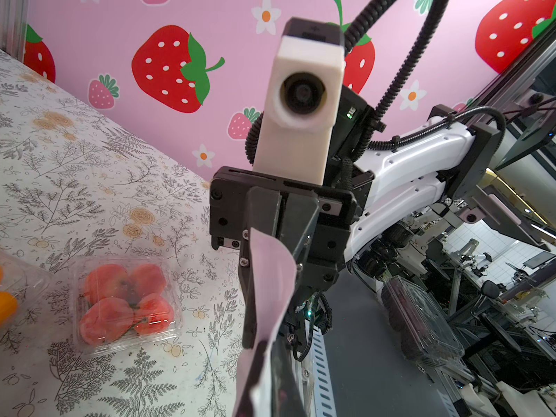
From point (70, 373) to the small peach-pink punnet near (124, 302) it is 6 cm.
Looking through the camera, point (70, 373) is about 20 cm away.
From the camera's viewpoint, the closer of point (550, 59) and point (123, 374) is point (123, 374).
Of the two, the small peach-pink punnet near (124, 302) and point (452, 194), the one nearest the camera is the small peach-pink punnet near (124, 302).
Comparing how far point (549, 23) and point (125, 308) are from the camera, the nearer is point (125, 308).
